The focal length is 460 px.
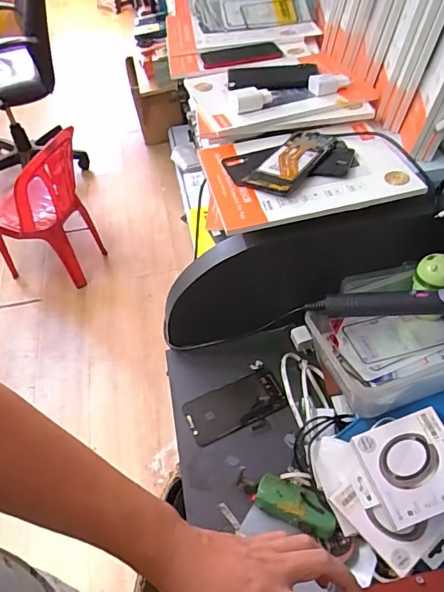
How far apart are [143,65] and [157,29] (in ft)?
0.567

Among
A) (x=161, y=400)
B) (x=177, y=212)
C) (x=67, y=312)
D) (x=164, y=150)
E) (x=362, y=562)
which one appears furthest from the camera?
(x=164, y=150)

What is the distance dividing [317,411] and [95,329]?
4.209ft

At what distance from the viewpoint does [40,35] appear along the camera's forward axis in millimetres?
1844

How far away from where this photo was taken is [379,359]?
60.6 cm

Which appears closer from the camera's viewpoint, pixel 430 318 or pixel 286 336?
pixel 430 318

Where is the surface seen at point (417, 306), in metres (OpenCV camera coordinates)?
(0.245, 0.013, 0.580)

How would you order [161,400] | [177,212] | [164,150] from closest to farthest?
[161,400] < [177,212] < [164,150]

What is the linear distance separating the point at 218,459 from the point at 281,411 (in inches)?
4.38

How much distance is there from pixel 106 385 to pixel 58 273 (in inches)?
21.67

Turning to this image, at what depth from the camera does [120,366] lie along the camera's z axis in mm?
1657

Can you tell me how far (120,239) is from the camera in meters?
2.145

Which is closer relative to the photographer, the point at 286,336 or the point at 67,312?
the point at 286,336

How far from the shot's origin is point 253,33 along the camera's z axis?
0.927 metres

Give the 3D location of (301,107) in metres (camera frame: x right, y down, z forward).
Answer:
(0.122, -0.289, 0.711)

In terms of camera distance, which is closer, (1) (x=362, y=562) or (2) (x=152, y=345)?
(1) (x=362, y=562)

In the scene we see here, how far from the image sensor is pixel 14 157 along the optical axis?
230.0 cm

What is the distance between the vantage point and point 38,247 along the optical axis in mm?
1956

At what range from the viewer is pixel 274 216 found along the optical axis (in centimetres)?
59.0

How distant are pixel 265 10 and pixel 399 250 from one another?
2.080ft

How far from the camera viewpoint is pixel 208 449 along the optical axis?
25.37 inches

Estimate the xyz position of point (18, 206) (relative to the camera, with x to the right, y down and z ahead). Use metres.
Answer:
(-0.717, -0.317, 1.636)

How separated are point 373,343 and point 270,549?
310mm
